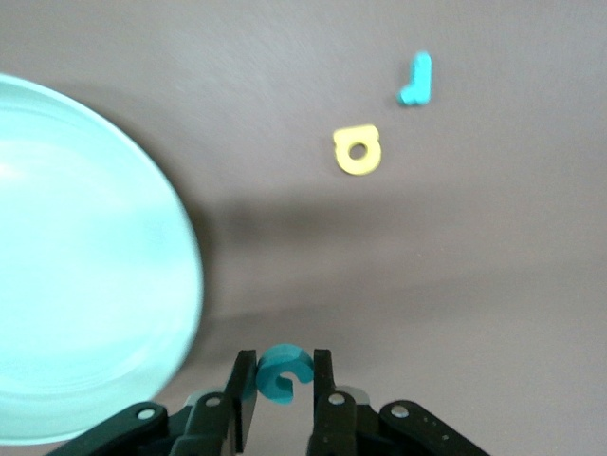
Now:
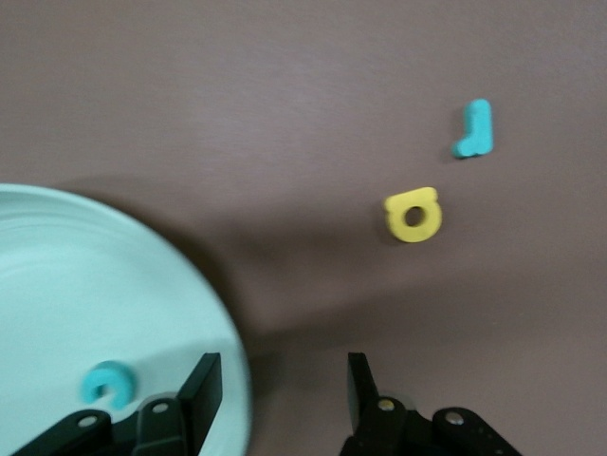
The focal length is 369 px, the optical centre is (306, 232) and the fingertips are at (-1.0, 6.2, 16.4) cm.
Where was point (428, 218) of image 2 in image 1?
[369, 155]
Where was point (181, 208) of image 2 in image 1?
[158, 124]
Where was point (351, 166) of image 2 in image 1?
[307, 100]
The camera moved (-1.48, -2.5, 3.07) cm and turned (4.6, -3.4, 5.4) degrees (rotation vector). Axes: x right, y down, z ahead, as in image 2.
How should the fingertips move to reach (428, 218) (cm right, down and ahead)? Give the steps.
Match in image 1: (369, 155)
Lens distortion: small
Without the rotation = (369, 155) rotated by (-4.6, 3.4, -5.4) degrees = (385, 178)
Parallax in x = 385 - 428 = -43 px
Pixels from centre = 385 - 306 = 79 px
Depth = (focal length * move right - pixels from centre * move ahead) / parallax = (369 * (-1.48) - 79 * 3.07) / (-43) = (-546.12 - 242.53) / (-43) = -788.65 / (-43) = 18.3 cm
Right of the camera = (x - centre x) * depth / focal length = (428 - 306) * 18.3 / 369 = 6.1 cm
Down from the camera = (y - centre y) * depth / focal length = (218 - 232) * 18.3 / 369 = -0.7 cm
From the fingertips = (right, down, depth) - fingertips = (6.1, -0.7, 18.3) - (-1.0, 6.2, 16.4) = (7.1, -6.9, 1.9) cm
Would the fingertips close on that exact spot? no
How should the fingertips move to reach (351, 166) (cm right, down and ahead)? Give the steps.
Match in image 1: (307, 100)
Lens distortion: small
Without the rotation = (307, 100) rotated by (-4.6, 3.4, -5.4) degrees = (318, 132)
Parallax in y = 132 - 166 = -34 px
Pixels from centre = 132 - 232 = -100 px
Depth = (focal length * move down - pixels from centre * move ahead) / parallax = (369 * (-2.5) - (-100) * 3.07) / (-34) = (-922.5 - (-307)) / (-34) = -615.5 / (-34) = 18.1 cm
Right of the camera = (x - centre x) * depth / focal length = (351 - 306) * 18.1 / 369 = 2.2 cm
Down from the camera = (y - centre y) * depth / focal length = (166 - 232) * 18.1 / 369 = -3.2 cm
From the fingertips = (right, down, depth) - fingertips = (2.2, -3.2, 18.1) - (-1.0, 6.2, 16.4) = (3.2, -9.4, 1.7) cm
Would the fingertips close on that exact spot? no
